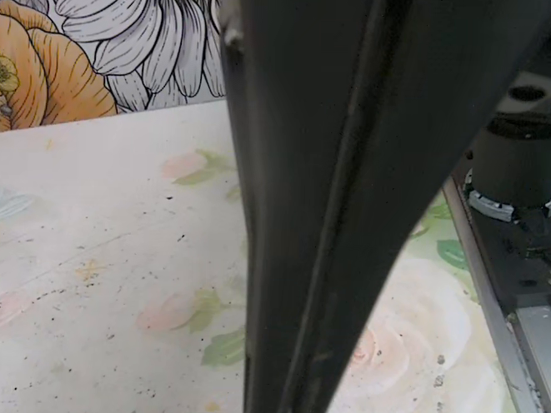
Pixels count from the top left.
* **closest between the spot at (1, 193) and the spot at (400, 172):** the spot at (400, 172)
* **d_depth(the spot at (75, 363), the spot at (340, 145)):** 0.297 metres
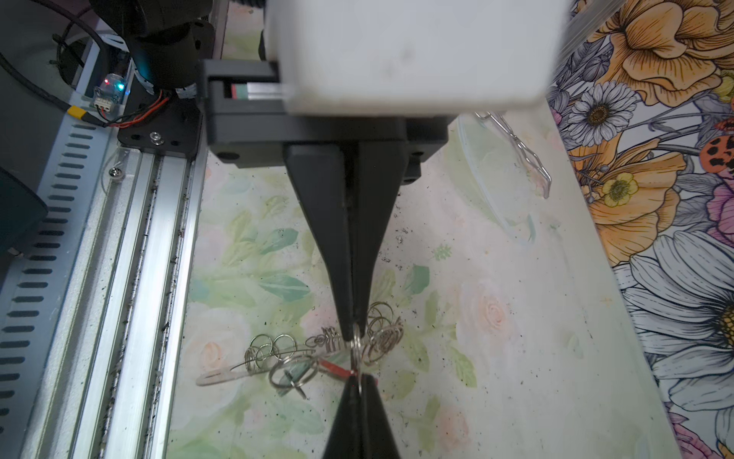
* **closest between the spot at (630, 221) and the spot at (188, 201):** the spot at (188, 201)
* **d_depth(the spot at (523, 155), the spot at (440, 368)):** 0.177 metres
